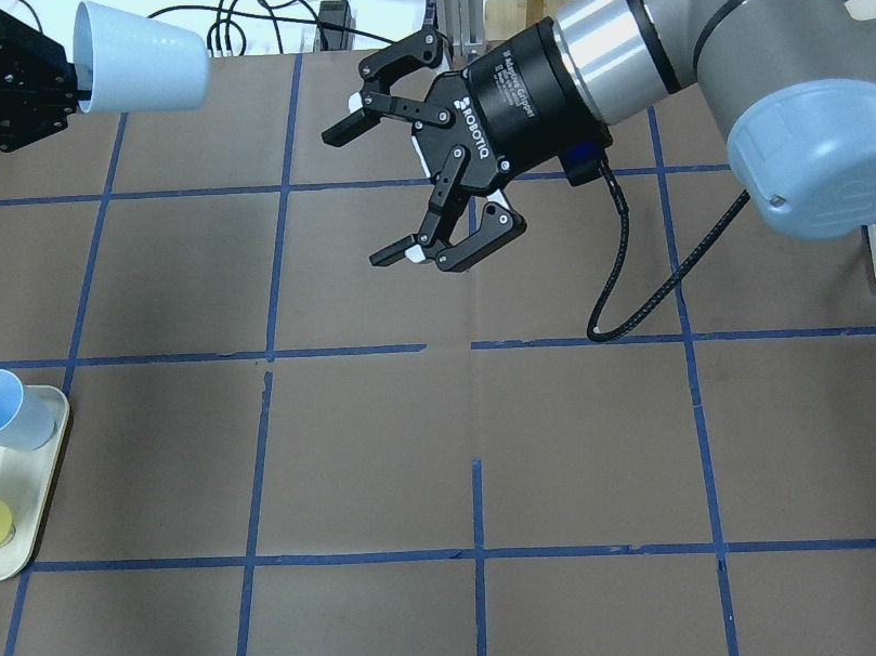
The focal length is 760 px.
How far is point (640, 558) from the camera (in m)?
0.774
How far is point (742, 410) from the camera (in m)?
0.835
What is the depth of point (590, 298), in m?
0.899
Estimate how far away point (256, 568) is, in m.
0.790
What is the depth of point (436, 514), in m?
0.803
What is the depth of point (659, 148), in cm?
98.6
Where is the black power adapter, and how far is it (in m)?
(335, 29), 1.185 m
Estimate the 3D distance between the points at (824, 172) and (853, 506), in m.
0.577
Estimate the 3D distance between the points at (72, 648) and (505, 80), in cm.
70.5
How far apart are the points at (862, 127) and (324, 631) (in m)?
0.656
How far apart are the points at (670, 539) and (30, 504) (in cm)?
69.0
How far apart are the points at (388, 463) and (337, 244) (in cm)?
29.6
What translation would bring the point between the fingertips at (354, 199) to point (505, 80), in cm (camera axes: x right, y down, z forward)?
9.8, -5.0, -8.7
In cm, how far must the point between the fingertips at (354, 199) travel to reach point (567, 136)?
15.7
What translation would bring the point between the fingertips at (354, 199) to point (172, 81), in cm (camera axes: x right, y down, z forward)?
-13.8, -9.4, 3.3
